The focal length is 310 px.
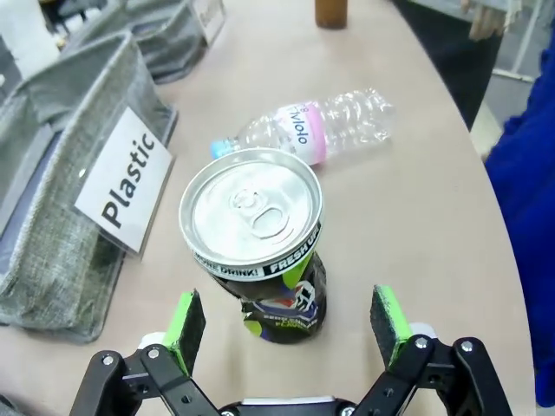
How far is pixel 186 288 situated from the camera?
0.23 m

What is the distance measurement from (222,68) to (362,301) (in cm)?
35.2

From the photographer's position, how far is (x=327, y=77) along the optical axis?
37.0 centimetres

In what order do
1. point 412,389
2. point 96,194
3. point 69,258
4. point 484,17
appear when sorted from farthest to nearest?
1. point 484,17
2. point 96,194
3. point 69,258
4. point 412,389

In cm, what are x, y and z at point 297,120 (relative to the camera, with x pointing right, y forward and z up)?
(1.5, 25.0, 7.7)

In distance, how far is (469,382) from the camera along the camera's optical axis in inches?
2.79

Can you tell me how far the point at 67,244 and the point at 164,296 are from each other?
0.279ft

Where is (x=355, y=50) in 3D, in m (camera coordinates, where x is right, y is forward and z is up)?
(0.113, 0.408, 0.240)

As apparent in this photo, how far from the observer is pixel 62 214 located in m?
0.18

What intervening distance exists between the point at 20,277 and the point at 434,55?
0.72 metres

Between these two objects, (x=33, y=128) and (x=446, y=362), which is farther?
(x=33, y=128)

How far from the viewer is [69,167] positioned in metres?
0.18

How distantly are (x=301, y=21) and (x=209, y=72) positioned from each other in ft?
0.69

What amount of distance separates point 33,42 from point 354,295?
0.81 metres

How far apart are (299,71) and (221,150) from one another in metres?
0.20

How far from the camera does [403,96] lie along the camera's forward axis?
34.2cm

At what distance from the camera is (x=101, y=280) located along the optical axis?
221 millimetres

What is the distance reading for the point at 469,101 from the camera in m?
0.59

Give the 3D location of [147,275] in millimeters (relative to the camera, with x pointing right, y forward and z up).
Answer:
(-107, 239, -50)

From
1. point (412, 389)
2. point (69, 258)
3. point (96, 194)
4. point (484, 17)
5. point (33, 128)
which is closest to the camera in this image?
point (412, 389)

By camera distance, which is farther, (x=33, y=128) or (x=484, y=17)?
(x=484, y=17)

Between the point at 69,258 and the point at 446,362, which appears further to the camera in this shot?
the point at 69,258

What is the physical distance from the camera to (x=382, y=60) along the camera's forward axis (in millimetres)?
392
